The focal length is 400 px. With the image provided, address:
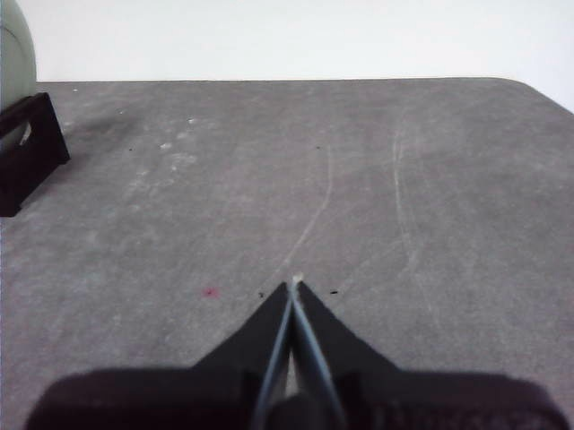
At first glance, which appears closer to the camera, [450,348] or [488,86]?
[450,348]

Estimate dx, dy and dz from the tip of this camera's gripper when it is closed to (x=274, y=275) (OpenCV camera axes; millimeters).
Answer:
(-14, 21, 171)

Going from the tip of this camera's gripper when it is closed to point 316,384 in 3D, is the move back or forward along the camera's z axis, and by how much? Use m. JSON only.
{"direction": "back", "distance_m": 0.045}

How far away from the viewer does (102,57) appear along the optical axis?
69.4 centimetres

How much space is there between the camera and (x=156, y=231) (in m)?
0.35

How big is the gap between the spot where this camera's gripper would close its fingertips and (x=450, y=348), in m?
0.16

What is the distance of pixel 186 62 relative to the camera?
2.295ft

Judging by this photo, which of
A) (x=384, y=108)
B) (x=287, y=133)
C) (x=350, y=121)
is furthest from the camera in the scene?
(x=384, y=108)

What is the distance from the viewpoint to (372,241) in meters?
0.34

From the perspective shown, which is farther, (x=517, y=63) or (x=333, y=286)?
(x=517, y=63)

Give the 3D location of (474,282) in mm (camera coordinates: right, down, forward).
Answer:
(132, 51, 298)

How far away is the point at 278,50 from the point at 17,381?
60.9cm

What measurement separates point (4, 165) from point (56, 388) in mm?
391

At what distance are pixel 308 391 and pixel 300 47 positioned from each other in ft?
2.22

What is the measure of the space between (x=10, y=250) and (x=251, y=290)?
0.20 metres

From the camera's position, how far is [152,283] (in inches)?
11.73

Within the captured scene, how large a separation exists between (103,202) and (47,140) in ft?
0.35

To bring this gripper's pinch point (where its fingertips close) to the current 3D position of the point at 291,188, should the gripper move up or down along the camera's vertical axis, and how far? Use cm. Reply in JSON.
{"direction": "up", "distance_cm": 5.2}

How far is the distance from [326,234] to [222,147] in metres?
0.21

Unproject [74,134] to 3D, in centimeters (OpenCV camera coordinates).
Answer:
(-28.0, -10.1, 51.9)

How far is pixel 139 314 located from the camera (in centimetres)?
27.3

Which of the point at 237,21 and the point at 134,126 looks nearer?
the point at 134,126

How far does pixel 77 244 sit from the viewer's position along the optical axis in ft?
1.10

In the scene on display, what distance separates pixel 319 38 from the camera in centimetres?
68.3

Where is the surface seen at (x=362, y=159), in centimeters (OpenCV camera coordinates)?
(7.8, -6.2, 46.0)

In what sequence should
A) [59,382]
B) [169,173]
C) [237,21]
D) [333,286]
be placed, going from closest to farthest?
[59,382] → [333,286] → [169,173] → [237,21]

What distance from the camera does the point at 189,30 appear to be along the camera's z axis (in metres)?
0.67
